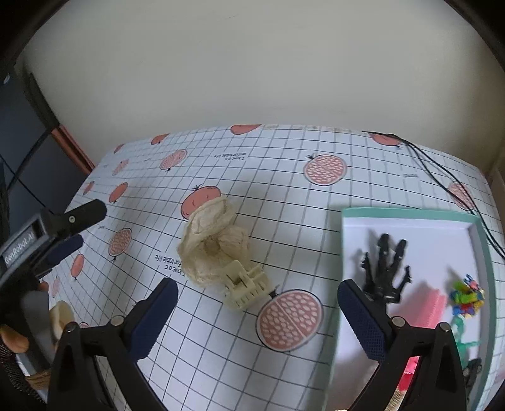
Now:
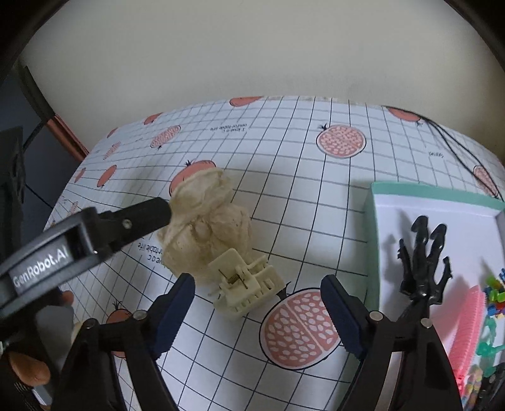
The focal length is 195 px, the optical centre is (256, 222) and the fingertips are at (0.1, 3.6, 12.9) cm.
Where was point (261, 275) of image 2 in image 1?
[256, 279]
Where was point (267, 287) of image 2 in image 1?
[261, 288]
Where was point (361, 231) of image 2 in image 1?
[335, 247]
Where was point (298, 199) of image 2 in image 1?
[286, 221]
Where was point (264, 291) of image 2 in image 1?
[259, 291]
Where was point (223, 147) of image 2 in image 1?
[226, 174]
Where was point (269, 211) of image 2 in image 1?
[263, 231]
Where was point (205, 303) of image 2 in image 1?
[214, 301]
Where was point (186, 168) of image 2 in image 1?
[195, 192]
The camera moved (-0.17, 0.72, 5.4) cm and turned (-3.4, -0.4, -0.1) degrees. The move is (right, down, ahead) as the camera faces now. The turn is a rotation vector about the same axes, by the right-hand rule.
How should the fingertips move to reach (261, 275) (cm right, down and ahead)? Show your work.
Same point in image 1: (256, 279)
Lens distortion: small
Corrected for the turn = (256, 279) rotated by (3.4, 0.4, 0.1) degrees = (257, 267)
Disparity in y = 267 - 275 = -8 px, too small to triangulate
Depth ≈ 12.5 cm
Right of the camera = (x - centre x) * depth / focal length = (261 - 256) * 12.5 / 195 = 0.3 cm
Down from the camera = (y - centre y) * depth / focal length = (275 - 222) * 12.5 / 195 = 3.4 cm
Offset = (right, down, depth) - fingertips = (0.3, 3.4, 12.5) - (0.1, 3.6, 12.9) = (0.2, -0.2, -0.4) cm
Between the fingers? yes
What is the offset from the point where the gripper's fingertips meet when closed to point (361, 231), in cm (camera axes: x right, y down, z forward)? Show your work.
Same point in image 1: (335, 247)
Lens distortion: too large to triangulate
Depth ≈ 15.3 cm
Right of the camera ≈ 9.2 cm
Down from the camera ≈ 0.8 cm
Offset = (right, down, depth) - fingertips = (9.2, 0.8, 15.3) - (0.1, 3.6, 12.9) = (9.1, -2.8, 2.4) cm
Between the fingers? no
